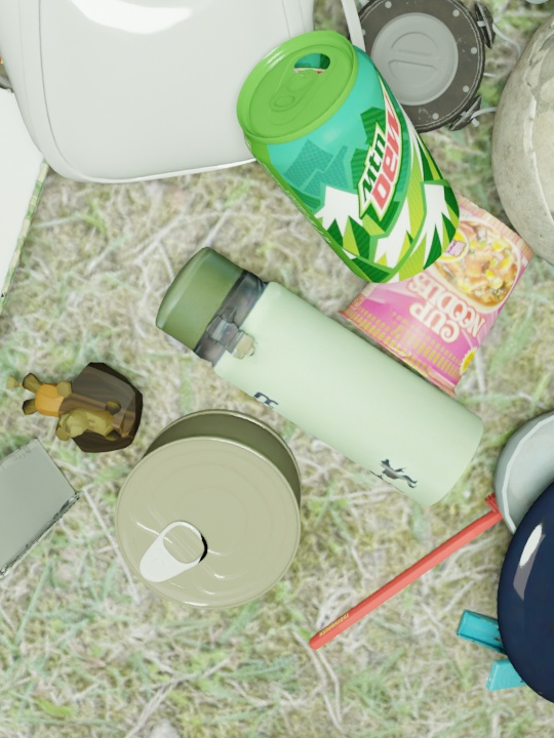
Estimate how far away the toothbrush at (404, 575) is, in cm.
71.8
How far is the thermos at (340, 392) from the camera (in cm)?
64.5
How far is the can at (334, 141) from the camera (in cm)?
55.4
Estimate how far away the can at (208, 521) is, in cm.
67.7
